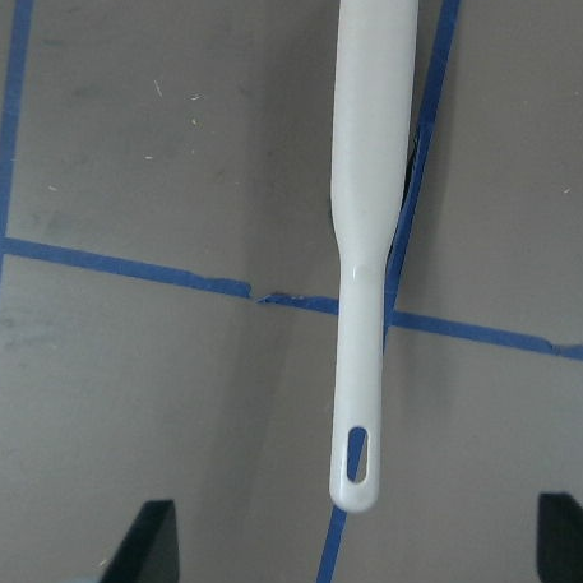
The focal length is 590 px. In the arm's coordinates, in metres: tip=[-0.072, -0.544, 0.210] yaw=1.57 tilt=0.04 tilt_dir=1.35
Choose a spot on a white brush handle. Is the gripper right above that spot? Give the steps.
White brush handle: at (378, 17)
Spot straight below the gripper: (316, 351)
Error right in the image ≈ 0.030 m
Error up in the image ≈ 0.179 m
Image right, in the arm's axes = (cos(yaw), sin(yaw)) = (cos(1.57), sin(1.57)) = (0.001, 1.000)
Image up, in the arm's axes = (-sin(yaw), cos(yaw)) = (-1.000, 0.001)
Move = error right · image right + error up · image up = 0.030 · (0.001, 1.000) + 0.179 · (-1.000, 0.001) = (-0.179, 0.030) m
New position = tip + move = (-0.072, -0.544) + (-0.179, 0.030) = (-0.251, -0.514) m
Length of the move = √((-0.179)² + 0.030²) = 0.181 m
Lined up (within 0.02 m)? 0.181 ≥ 0.02, so no
